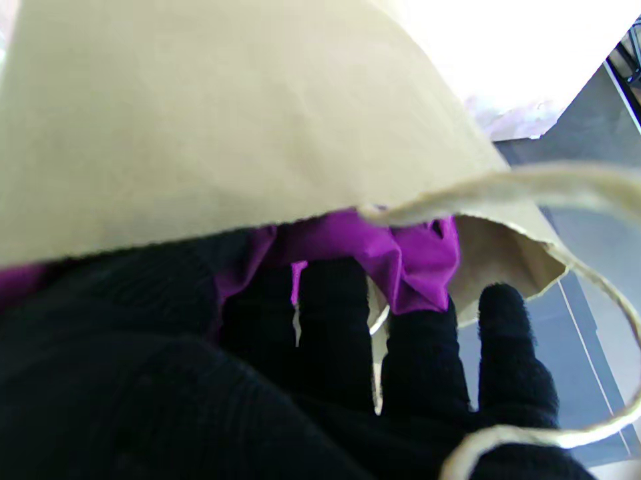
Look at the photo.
whats closer to the camera the spot at 603,379 or the spot at 518,69 -> The spot at 518,69
Judge whether the spot at 497,33 lies more than 20 cm away from the camera. True or false? -> True
Which is closer to the camera if you compare the spot at 613,370 and the spot at 587,57? -> The spot at 587,57
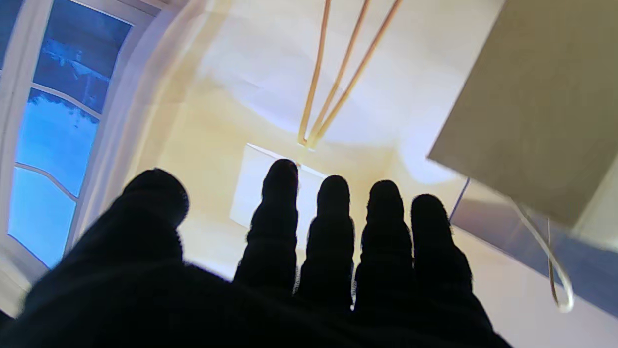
whats closer to the camera the spot at 608,52 or the spot at 378,115 -> The spot at 608,52
Judge whether the spot at 219,223 lies more than 41 cm away from the camera. True or false? -> True
Which is closer to the camera if you compare the spot at 602,92 and the spot at 404,24? -> The spot at 602,92
